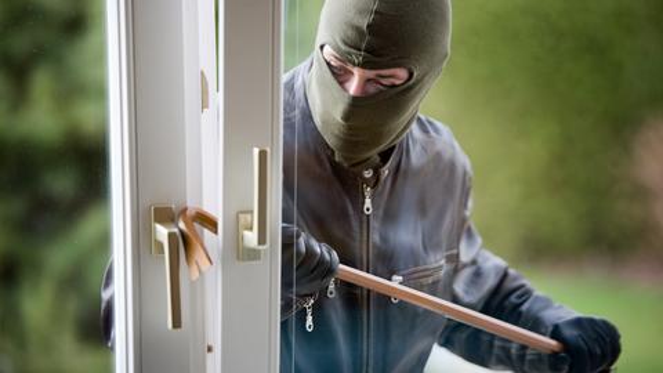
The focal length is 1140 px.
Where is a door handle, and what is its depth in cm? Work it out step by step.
Position in the image: (170, 259)
Edges: (162, 205), (177, 328)
Apparent span = √((177 − 162)² + (328 − 205)²) = 124 px
Actual span ≈ 15.5 cm
Distance from the camera = focal length × actual span / apparent span = 1140 × 15.5 / 124 = 142.5 cm
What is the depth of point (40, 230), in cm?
143.6
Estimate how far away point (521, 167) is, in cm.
162.8
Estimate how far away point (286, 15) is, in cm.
146.6
